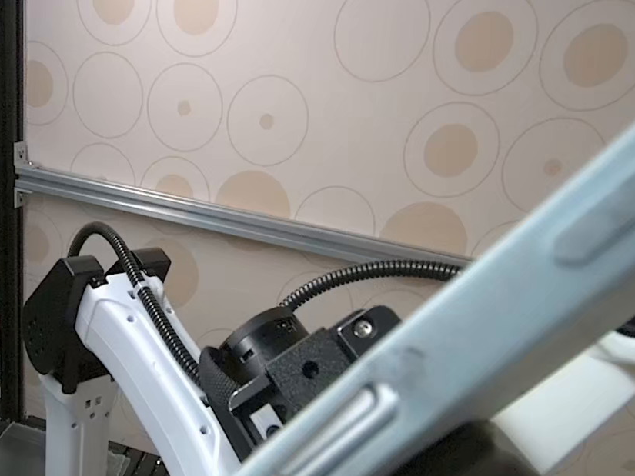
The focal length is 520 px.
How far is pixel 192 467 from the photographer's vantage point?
28.2 cm

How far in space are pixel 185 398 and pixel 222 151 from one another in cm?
45.5

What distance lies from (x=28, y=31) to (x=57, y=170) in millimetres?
176

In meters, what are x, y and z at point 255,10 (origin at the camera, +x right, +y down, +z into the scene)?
(-0.083, -0.256, 0.666)

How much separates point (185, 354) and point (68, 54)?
526 millimetres

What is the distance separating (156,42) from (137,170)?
15.6 cm

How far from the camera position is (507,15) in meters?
0.676

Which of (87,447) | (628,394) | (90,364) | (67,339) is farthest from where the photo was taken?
(87,447)

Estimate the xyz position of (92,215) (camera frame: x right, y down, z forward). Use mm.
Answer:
(-332, -34, 719)

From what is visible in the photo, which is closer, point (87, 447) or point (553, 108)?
point (87, 447)

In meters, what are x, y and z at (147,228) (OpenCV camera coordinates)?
(-0.247, -0.014, 0.724)

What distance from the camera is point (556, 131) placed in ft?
2.315

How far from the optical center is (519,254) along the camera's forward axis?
7.0 centimetres

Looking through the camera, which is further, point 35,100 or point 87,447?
point 35,100

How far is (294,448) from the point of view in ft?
0.235

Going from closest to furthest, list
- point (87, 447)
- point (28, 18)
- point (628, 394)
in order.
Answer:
point (628, 394) < point (87, 447) < point (28, 18)

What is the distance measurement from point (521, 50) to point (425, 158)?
0.450ft

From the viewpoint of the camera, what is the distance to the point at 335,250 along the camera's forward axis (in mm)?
715

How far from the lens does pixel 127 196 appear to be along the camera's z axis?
695 millimetres

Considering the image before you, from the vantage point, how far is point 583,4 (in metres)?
0.675

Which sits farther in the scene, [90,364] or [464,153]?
[464,153]

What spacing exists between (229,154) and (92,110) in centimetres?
20.2

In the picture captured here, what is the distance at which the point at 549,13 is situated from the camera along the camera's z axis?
2.215ft
